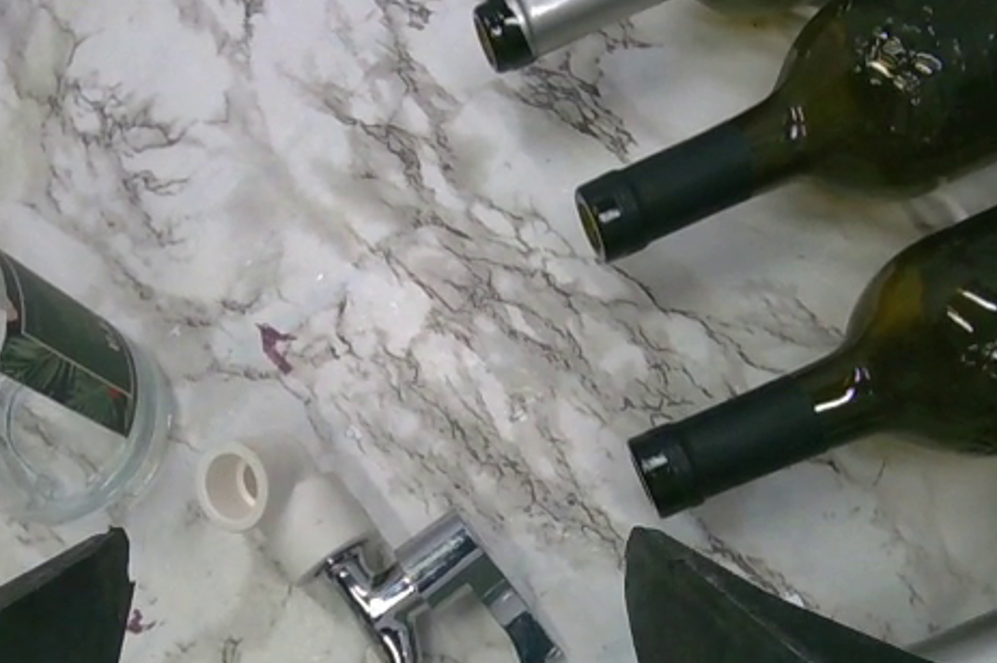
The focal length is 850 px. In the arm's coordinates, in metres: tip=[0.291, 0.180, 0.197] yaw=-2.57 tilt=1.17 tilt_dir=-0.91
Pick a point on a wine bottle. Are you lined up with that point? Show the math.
Wine bottle: pixel (920, 76)
Where the gripper would land, going straight down: (498, 630)
Offset right in the image ≈ 0.150 m
Offset up in the image ≈ 0.161 m
Image right, in the arm's axes = (cos(yaw), sin(yaw)) = (cos(-2.57), sin(-2.57)) = (-0.841, -0.541)
Image up, in the arm's axes = (-sin(yaw), cos(yaw)) = (0.541, -0.841)
Move = offset right × image right + offset up × image up = 0.150 × (-0.841, -0.541) + 0.161 × (0.541, -0.841) = (-0.039, -0.217) m
Target = tip + move = (0.291, 0.180) + (-0.039, -0.217) = (0.252, -0.037) m
Length of the move = √((-0.039)² + (-0.217)²) = 0.220 m
Lined up (within 0.02 m)? 0.220 ≥ 0.02, so no
